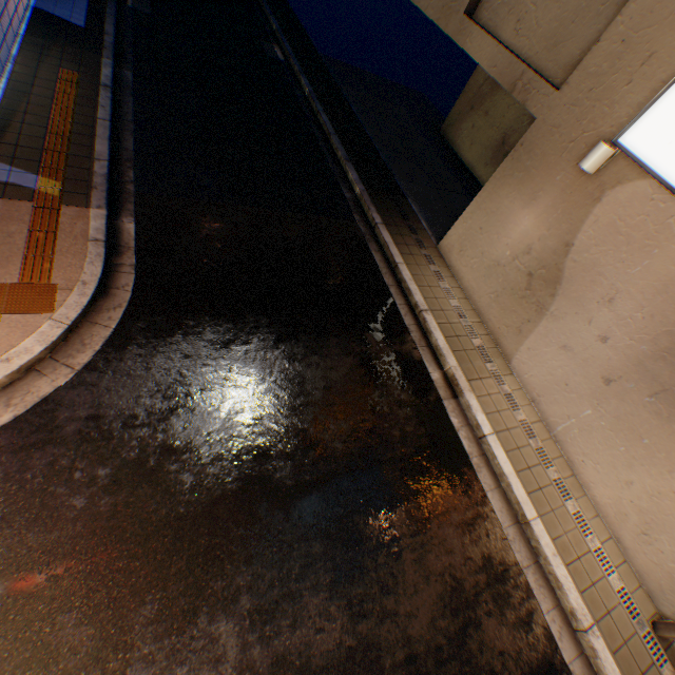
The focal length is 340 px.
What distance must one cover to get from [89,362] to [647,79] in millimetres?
8944

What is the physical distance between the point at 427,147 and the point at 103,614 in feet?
49.7

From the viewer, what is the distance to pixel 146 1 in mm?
11320

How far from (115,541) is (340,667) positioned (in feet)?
8.92

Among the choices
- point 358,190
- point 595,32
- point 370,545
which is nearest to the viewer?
point 370,545

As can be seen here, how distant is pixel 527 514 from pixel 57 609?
19.7 feet

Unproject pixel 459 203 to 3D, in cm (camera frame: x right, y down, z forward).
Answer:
(404, -446, 1119)

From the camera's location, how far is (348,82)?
13.8 m

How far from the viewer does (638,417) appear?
17.5ft

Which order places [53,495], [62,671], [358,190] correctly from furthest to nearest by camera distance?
[358,190] > [53,495] > [62,671]

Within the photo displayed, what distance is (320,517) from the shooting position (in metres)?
4.36

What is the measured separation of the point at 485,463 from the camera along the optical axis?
582cm

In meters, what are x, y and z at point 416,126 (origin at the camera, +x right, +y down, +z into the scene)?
(3.25, -8.76, 13.98)

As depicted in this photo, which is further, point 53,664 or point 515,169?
point 515,169

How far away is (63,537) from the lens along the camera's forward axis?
336 cm

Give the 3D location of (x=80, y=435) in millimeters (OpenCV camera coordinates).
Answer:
(-2958, 1124, 3887)

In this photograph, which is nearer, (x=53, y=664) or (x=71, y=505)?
(x=53, y=664)

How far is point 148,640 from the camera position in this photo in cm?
318

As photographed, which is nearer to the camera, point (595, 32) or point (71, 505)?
point (71, 505)

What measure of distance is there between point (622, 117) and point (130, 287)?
8.17 m

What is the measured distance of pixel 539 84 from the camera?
647 cm

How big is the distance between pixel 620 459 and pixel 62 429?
806 centimetres

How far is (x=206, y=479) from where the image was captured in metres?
4.11
